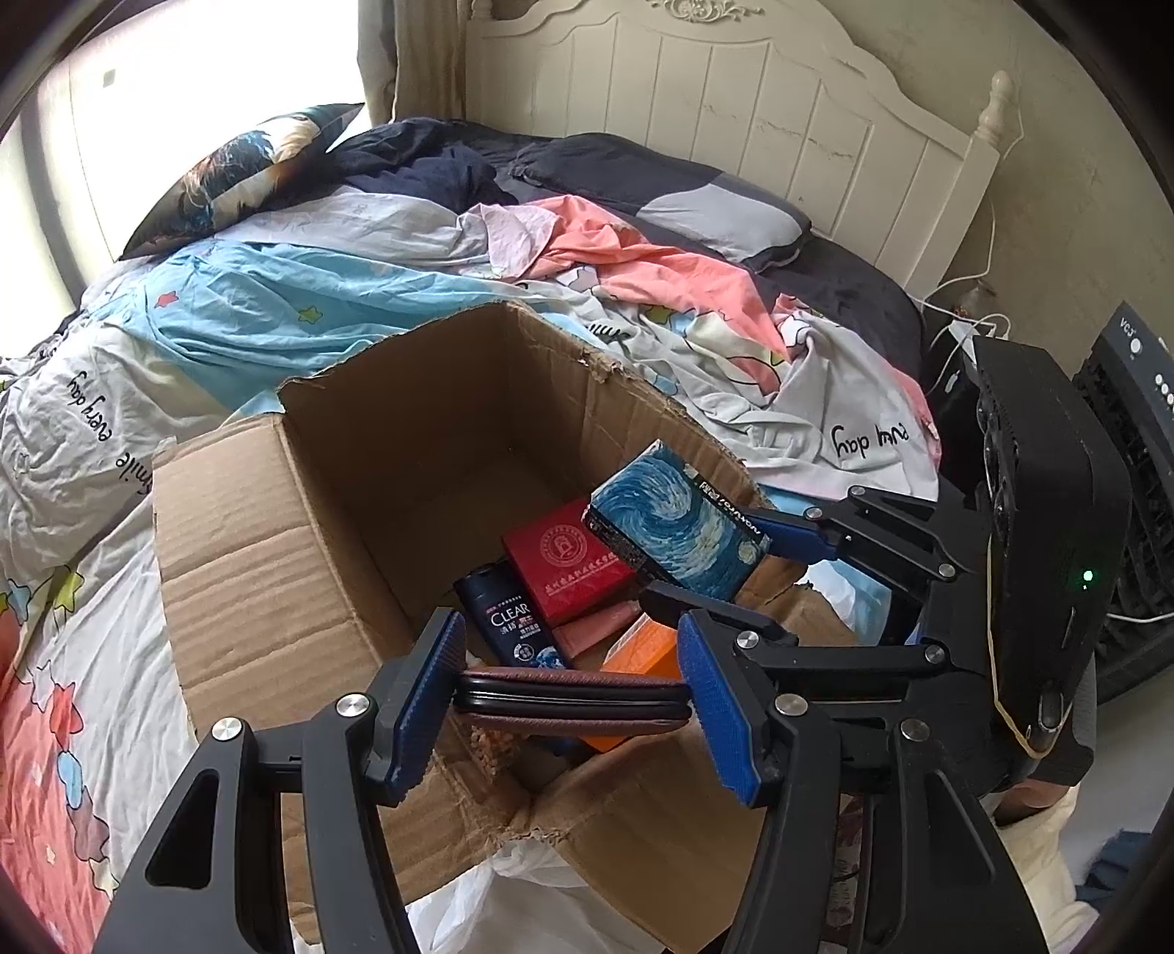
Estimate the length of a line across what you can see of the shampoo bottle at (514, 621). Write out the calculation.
Actual size ≈ 3.8 cm
Opposite edges: (484, 639), (535, 610)
Apparent size = √((535 - 484)² + (639 - 610)²) = 59 px
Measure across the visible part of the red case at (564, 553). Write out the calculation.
Actual size ≈ 7.3 cm
Opposite edges: (543, 516), (595, 608)
Apparent size = √((595 - 543)² + (608 - 516)²) = 106 px
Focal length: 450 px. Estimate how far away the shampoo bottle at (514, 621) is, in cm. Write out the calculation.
Distance = focal length · actual size / apparent size = 450 · 3.8 / 59 = 29.0 cm
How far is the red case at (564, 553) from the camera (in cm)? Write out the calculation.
Distance = focal length · actual size / apparent size = 450 · 7.3 / 106 = 31.0 cm
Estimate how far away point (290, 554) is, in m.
0.157
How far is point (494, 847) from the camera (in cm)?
11.4
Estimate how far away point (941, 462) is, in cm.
65.6
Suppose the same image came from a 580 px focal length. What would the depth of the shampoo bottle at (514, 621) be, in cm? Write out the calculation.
Distance = focal length · actual size / apparent size = 580 · 3.8 / 59 = 37.4 cm
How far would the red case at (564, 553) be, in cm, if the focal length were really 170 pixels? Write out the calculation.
Distance = focal length · actual size / apparent size = 170 · 7.3 / 106 = 11.7 cm
